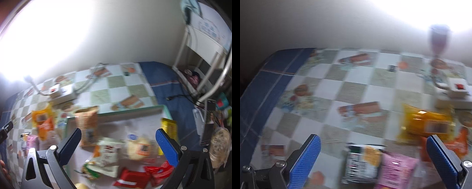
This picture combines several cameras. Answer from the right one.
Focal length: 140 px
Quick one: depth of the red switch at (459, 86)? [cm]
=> 21.0 cm
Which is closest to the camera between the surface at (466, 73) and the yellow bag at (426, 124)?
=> the yellow bag at (426, 124)
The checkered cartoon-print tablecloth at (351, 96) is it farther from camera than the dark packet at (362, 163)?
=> yes
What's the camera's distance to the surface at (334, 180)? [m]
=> 0.207 m
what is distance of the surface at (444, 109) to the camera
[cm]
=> 24.3 cm
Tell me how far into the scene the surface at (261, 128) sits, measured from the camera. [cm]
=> 30.9 cm
